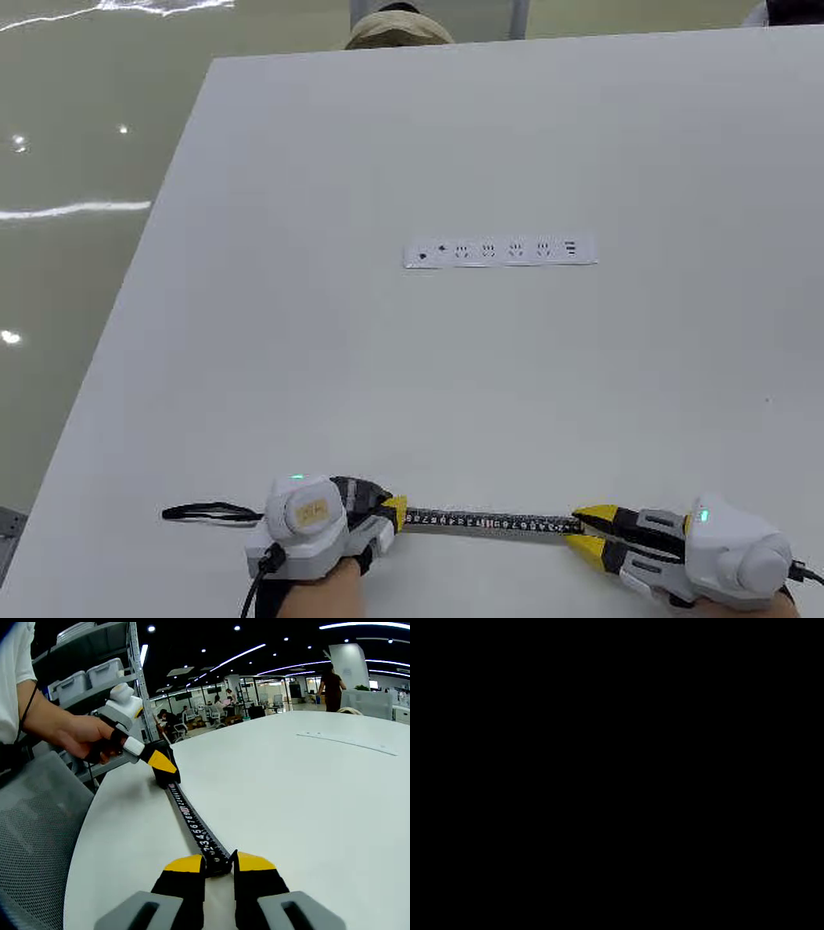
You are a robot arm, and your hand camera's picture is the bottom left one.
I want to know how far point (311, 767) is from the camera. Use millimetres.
235 mm from the camera.
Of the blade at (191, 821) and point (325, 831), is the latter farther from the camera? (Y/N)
N
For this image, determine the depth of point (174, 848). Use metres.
Its depth is about 0.162 m.
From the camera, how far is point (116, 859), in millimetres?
Looks like 158 mm.
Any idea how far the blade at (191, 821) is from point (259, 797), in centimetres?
Best guess: 9.2 cm.
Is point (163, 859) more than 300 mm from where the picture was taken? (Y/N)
N
